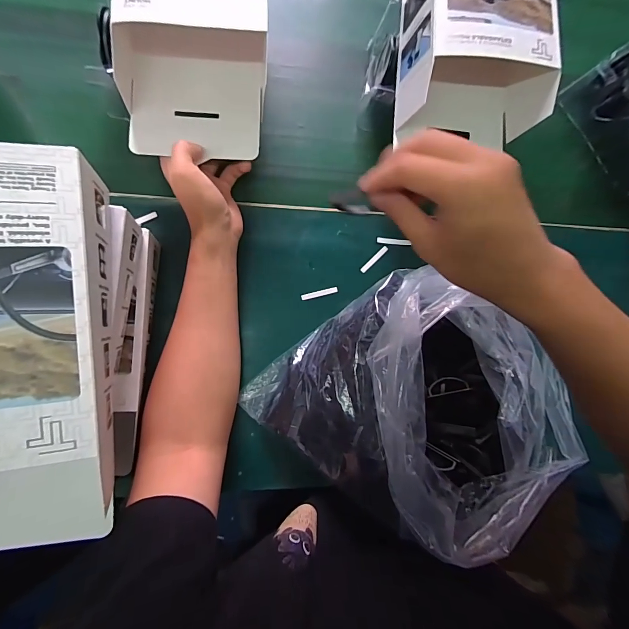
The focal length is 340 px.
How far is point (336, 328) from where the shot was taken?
370 millimetres

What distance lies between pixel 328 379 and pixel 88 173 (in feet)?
0.855

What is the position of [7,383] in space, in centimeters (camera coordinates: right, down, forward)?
(-16.1, 3.6, 18.1)

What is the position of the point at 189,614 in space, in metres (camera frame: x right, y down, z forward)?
(-0.083, 0.199, 0.228)

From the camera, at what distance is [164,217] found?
41.0cm

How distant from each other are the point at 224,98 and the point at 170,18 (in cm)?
7.3

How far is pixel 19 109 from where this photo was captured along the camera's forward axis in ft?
1.473

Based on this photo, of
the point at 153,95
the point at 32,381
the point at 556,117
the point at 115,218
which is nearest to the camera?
the point at 32,381

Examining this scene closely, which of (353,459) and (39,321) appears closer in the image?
(39,321)

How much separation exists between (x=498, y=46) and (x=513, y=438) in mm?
389

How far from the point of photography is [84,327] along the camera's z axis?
0.192 metres

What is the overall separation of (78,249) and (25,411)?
0.091 meters

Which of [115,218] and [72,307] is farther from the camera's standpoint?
[115,218]

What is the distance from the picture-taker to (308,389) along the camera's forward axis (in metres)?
0.367

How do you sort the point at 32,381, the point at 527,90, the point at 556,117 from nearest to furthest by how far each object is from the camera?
the point at 32,381 → the point at 527,90 → the point at 556,117

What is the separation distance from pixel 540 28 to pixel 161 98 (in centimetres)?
38.6

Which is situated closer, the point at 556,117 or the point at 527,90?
the point at 527,90

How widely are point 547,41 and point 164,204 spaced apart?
44.1cm

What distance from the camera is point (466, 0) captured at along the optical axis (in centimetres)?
33.3

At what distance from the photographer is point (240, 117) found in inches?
14.39

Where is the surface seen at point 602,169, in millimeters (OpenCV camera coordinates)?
(418, -211, 500)

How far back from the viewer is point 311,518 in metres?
0.345

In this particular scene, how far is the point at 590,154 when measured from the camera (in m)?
0.499
